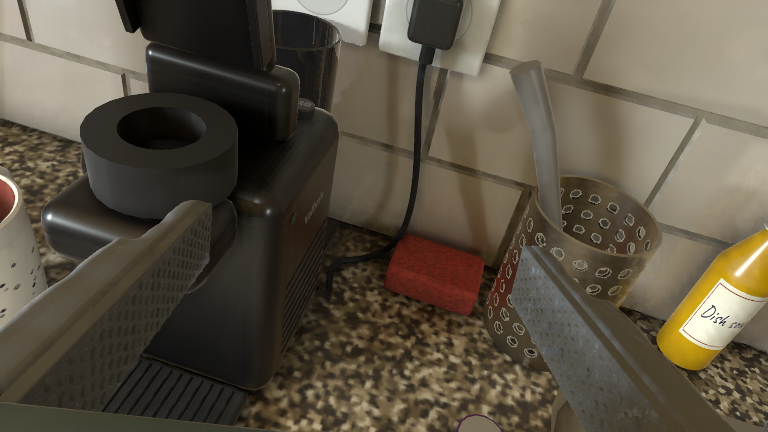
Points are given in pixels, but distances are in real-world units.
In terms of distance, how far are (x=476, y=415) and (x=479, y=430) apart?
1.2cm

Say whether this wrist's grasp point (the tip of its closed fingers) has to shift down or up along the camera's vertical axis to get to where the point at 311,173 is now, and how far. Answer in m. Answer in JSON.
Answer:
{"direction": "up", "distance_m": 0.040}

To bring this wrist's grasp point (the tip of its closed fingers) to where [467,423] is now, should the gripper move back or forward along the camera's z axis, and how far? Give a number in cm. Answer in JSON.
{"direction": "forward", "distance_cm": 16.8}

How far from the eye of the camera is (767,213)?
439 millimetres

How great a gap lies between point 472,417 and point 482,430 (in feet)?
0.036

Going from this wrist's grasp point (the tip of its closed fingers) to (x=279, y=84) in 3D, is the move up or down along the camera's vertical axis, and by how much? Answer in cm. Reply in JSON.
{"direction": "up", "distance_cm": 8.7}

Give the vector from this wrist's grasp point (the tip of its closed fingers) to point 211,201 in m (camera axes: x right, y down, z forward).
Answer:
(-0.079, -0.022, 0.057)

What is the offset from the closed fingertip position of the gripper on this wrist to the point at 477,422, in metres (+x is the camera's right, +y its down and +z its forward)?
(0.073, 0.132, 0.170)

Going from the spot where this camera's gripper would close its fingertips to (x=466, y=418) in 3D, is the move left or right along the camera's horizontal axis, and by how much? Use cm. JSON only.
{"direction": "right", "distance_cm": 6.5}

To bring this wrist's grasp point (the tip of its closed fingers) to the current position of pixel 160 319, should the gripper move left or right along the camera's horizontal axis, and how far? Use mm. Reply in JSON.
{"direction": "left", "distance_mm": 59}

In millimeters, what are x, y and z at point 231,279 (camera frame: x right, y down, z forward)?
(-91, 38, 317)

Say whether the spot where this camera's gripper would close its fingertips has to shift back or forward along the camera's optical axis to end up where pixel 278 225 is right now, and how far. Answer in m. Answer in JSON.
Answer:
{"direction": "forward", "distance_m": 0.087}

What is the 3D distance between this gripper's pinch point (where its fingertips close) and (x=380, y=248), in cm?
33.6

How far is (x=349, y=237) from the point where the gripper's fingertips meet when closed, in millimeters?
342

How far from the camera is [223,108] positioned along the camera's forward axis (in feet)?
1.012

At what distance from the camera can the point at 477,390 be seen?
43.2 centimetres

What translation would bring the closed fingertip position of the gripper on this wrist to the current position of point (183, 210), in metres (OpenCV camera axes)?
(-0.063, -0.016, -0.023)

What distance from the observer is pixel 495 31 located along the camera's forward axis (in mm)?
409

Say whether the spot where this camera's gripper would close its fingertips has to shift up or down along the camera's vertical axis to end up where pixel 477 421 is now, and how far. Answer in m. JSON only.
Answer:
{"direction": "down", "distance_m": 0.131}

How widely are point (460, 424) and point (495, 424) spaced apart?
2.6cm
